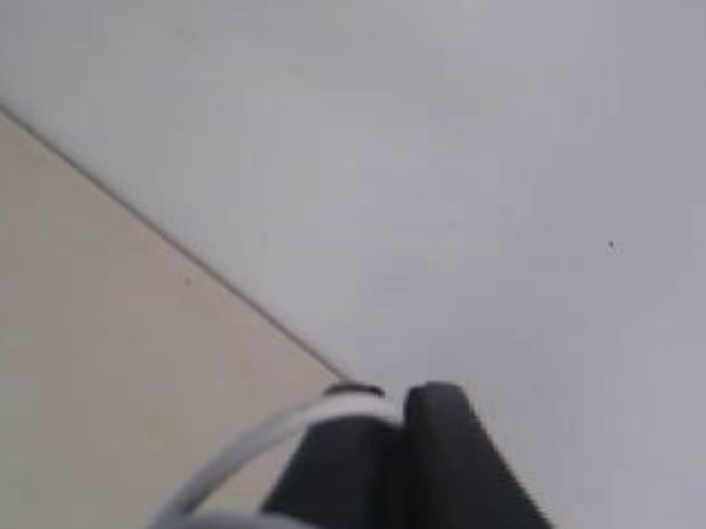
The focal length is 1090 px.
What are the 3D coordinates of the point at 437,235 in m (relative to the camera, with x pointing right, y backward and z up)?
(0.038, -0.495, 0.013)

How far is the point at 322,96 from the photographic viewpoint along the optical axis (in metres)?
0.499

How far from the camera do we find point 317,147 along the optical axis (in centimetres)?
51.6

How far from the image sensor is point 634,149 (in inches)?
16.30

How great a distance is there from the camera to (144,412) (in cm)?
52.8

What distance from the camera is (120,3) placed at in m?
0.554

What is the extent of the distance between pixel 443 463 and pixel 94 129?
0.547 meters

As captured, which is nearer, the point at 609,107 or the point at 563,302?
the point at 609,107

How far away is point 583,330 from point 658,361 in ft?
0.111

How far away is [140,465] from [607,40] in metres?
0.279

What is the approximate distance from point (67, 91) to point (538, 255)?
0.297m

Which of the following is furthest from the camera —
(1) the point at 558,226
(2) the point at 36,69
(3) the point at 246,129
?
(2) the point at 36,69

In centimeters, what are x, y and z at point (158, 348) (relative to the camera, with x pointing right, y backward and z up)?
(-9.8, -55.9, -4.2)

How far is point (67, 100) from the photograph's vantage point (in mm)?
618

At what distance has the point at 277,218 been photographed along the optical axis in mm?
555

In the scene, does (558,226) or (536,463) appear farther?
(536,463)

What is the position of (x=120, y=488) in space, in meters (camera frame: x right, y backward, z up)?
(-0.102, -0.497, -0.097)

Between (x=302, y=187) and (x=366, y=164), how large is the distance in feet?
0.151

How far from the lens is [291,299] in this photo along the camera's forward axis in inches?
22.73

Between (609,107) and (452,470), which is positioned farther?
(609,107)

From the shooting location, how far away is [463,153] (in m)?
0.465

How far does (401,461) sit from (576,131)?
0.339 metres

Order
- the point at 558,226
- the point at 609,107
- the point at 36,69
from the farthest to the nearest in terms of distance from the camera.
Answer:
the point at 36,69
the point at 558,226
the point at 609,107
